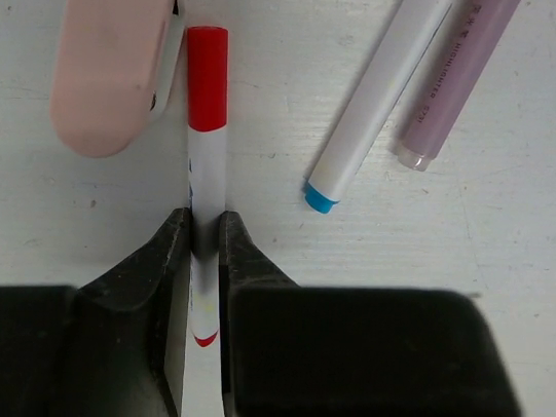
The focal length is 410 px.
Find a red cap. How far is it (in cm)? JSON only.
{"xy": [206, 78], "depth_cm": 12.2}
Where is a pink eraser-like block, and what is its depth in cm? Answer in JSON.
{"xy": [116, 26], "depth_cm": 8.9}
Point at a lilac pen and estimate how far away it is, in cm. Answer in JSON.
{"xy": [477, 47], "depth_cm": 11.6}
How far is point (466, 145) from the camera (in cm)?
13.7
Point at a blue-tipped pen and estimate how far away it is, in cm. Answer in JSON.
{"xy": [395, 78], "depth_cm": 12.0}
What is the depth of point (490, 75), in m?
0.13
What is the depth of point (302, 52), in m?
0.13
